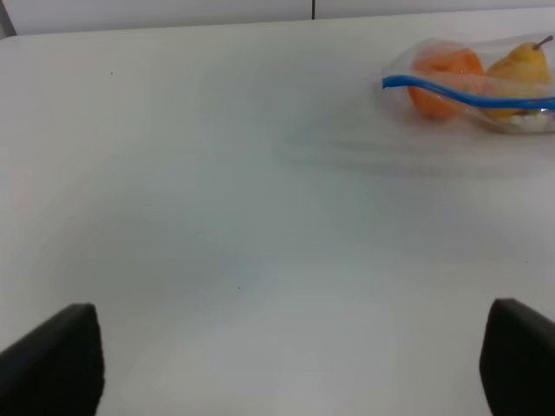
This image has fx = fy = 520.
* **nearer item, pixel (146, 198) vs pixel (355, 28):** pixel (146, 198)
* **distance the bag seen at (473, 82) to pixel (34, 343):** 417 millimetres
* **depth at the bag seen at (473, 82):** 437 millimetres
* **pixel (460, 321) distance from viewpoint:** 314 millimetres
